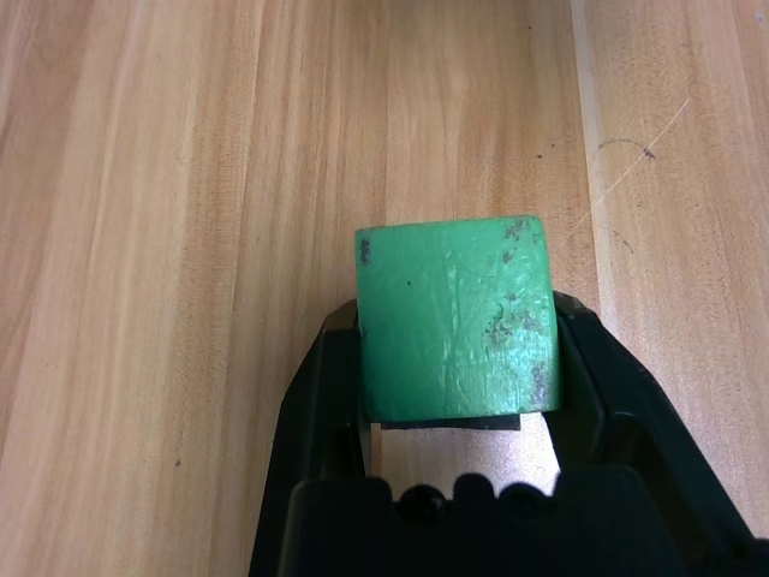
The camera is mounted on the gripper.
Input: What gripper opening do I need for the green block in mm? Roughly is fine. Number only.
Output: 40
